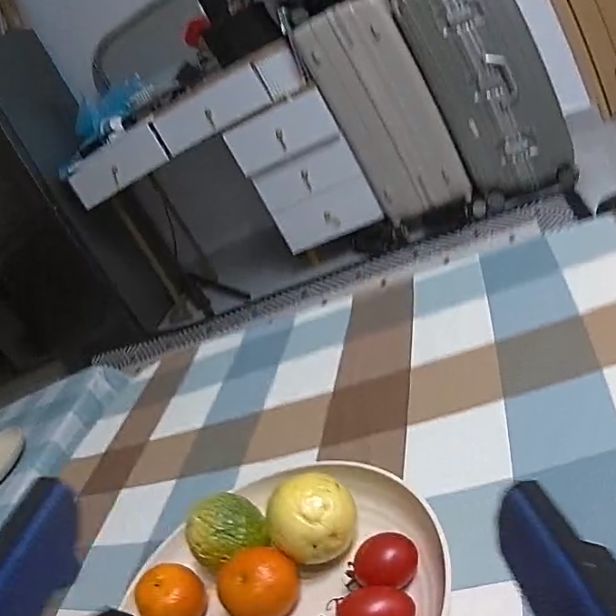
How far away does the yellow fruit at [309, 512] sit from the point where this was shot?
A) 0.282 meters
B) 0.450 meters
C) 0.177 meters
A

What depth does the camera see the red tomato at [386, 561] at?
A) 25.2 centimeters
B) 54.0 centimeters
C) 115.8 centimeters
A

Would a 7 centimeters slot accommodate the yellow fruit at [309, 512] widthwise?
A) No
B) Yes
B

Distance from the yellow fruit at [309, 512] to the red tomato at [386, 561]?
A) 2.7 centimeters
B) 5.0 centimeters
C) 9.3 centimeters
B

